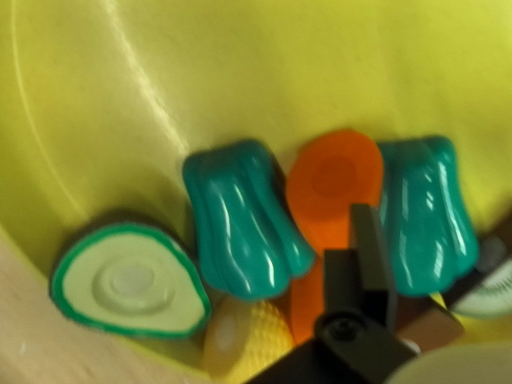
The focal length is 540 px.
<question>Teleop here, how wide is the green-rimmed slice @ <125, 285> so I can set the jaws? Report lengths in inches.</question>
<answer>2.1 inches</answer>
